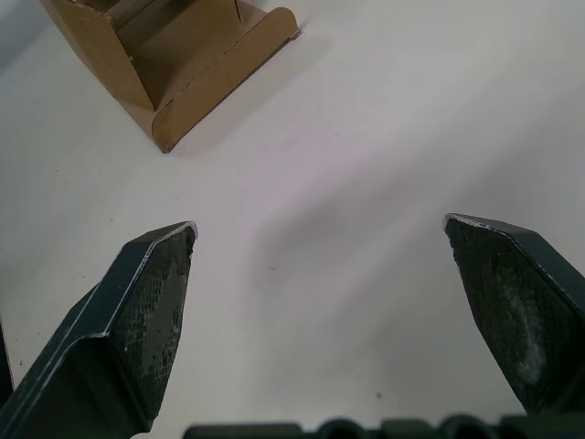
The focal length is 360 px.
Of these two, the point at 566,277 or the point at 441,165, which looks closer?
the point at 566,277

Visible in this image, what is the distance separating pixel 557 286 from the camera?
0.061 m

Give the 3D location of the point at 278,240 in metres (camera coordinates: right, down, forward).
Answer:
(-0.006, 0.009, 0.148)

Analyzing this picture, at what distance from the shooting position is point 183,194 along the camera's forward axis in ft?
0.570

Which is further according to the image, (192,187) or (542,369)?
(192,187)

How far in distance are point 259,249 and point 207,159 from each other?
60 mm

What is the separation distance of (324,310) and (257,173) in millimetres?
71

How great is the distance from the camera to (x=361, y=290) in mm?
130

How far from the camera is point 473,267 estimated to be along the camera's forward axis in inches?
3.49

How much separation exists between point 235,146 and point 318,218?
0.200 ft

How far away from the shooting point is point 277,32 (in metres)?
0.195

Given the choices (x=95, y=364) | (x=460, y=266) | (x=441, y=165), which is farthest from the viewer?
(x=441, y=165)

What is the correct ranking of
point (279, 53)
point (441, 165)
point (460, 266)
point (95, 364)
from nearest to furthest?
point (95, 364), point (460, 266), point (441, 165), point (279, 53)

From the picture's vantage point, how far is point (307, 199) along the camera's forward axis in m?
0.153

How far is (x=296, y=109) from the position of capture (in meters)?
0.178

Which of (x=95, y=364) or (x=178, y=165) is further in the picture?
(x=178, y=165)

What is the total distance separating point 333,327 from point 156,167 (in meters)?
0.123

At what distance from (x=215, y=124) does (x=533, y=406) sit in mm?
172

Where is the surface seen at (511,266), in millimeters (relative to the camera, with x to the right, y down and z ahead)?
(45, 10, 73)

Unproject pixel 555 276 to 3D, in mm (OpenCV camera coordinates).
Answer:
(47, 11, 63)

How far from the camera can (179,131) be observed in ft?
0.616

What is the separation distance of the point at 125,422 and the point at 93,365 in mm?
16

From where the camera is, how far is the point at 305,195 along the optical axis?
0.507 feet
